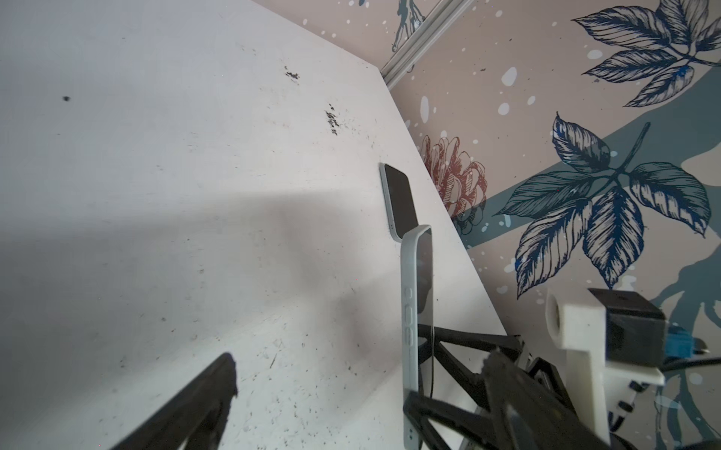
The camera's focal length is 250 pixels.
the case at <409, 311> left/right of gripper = right
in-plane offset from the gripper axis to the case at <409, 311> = right 3.4 cm, then down 3.8 cm
